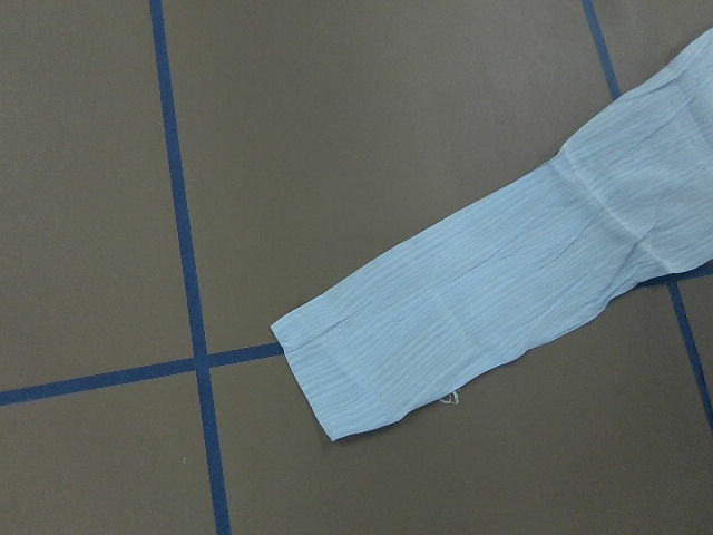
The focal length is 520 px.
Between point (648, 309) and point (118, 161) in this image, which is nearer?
point (118, 161)

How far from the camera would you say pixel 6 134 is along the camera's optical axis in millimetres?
407

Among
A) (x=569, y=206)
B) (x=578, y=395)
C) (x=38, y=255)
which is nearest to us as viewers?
(x=38, y=255)

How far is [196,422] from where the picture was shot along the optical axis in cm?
38.0

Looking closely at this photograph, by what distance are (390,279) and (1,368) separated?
0.29m

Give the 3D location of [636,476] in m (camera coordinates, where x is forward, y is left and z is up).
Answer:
(0.411, -0.223, -0.164)

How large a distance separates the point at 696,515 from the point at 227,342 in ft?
1.30

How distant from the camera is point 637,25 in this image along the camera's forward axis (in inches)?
19.78

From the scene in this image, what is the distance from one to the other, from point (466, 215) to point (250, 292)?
19.0 cm

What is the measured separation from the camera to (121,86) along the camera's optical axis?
426mm

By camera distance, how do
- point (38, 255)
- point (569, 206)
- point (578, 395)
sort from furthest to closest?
point (569, 206), point (578, 395), point (38, 255)

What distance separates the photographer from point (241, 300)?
40.3 cm

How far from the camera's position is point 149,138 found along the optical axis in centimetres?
42.0

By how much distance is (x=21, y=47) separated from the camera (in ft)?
1.39

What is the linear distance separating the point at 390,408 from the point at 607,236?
0.787 ft

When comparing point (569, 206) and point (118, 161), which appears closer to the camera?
point (118, 161)

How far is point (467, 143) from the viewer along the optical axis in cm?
45.4

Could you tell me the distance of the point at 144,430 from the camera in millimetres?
375

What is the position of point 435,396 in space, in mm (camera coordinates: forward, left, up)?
(403, -61, -98)

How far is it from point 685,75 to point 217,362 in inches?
19.78

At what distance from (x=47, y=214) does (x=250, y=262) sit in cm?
15.9

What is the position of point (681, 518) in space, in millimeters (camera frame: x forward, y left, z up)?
(408, -257, -197)
